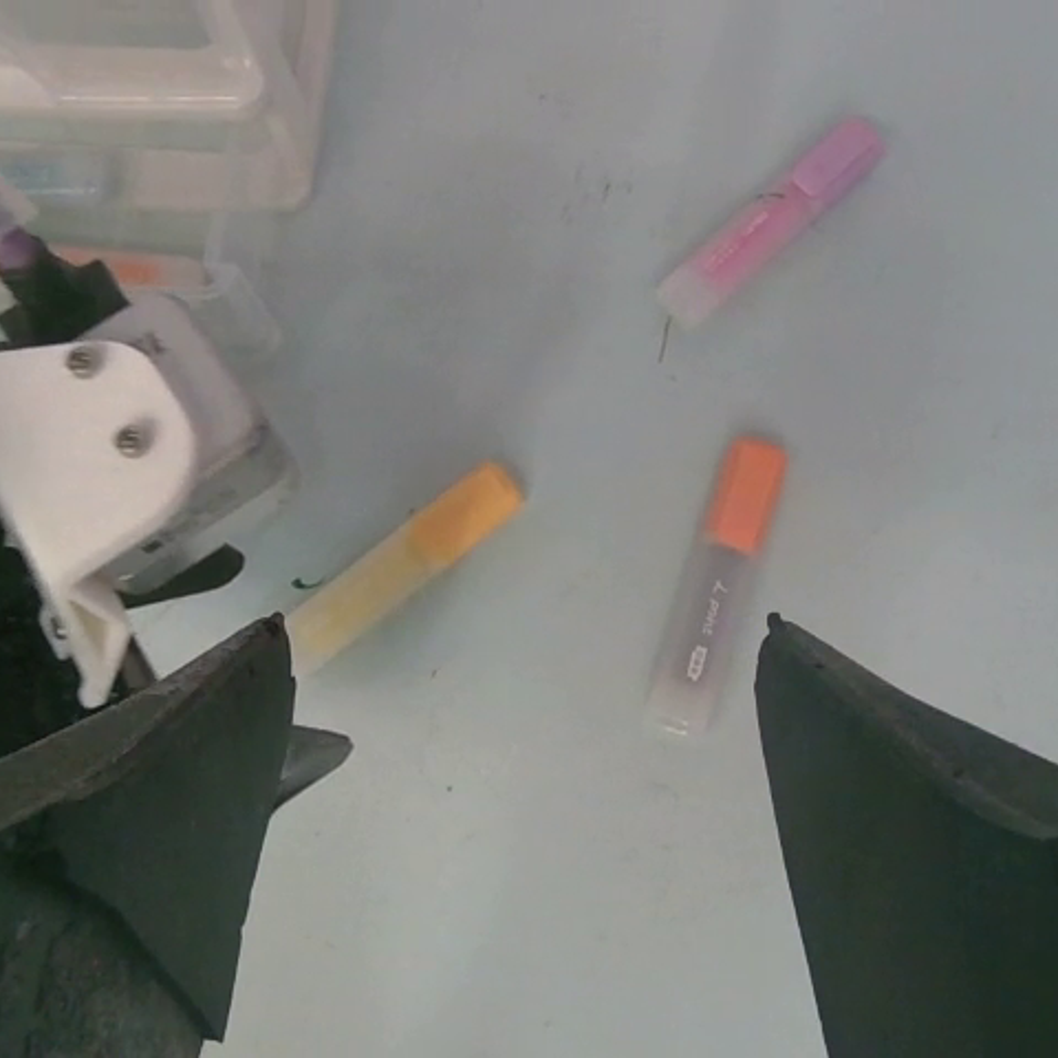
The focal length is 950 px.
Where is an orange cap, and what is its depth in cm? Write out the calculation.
Location: (754, 463)
Edges: (728, 547), (764, 438)
Apparent size = sqrt((764 - 728)^2 + (547 - 438)^2) = 115 px
Real size: about 4.6 cm
Depth = focal length * real size / apparent size = 950 * 4.6 / 115 = 38.0 cm
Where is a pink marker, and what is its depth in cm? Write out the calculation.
Location: (768, 225)
Edges: (671, 312), (875, 130)
Apparent size = sqrt((875 - 671)^2 + (312 - 130)^2) = 273 px
Real size: about 11.7 cm
Depth = focal length * real size / apparent size = 950 * 11.7 / 273 = 40.7 cm
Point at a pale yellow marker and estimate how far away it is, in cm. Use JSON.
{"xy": [450, 527], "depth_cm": 36.6}
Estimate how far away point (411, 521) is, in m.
0.37
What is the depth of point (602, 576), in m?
0.38
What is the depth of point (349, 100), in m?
0.42
